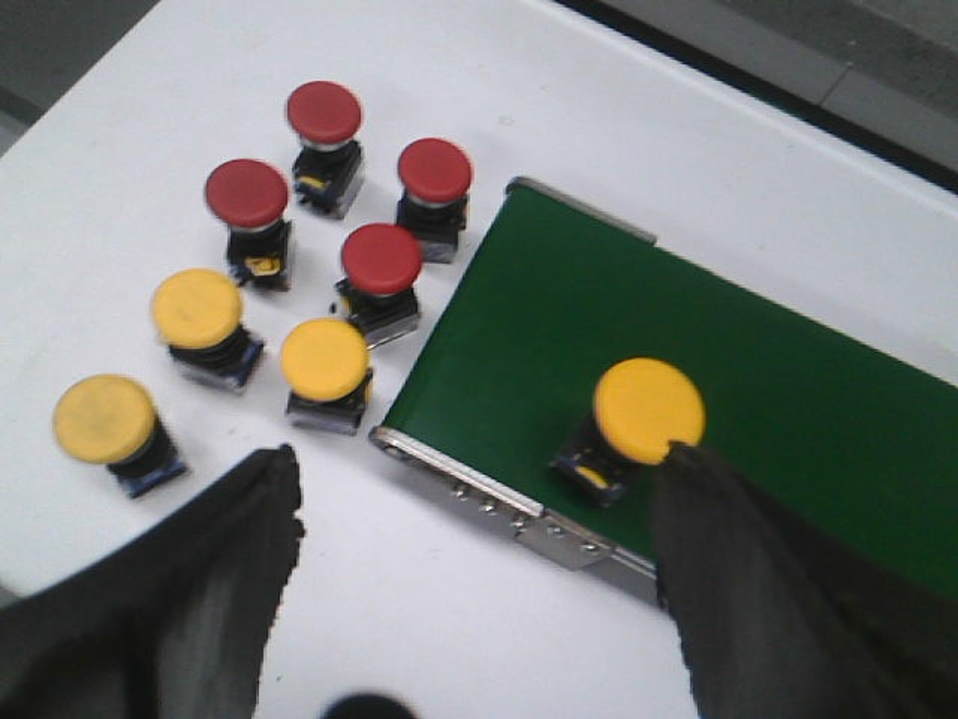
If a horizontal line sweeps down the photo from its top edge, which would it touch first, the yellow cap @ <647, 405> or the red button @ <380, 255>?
The red button

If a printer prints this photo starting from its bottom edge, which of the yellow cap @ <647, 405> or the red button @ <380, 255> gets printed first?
The yellow cap

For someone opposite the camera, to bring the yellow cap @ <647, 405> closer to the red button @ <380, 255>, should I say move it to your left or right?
Right

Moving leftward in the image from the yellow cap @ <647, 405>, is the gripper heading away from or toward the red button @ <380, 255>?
Toward

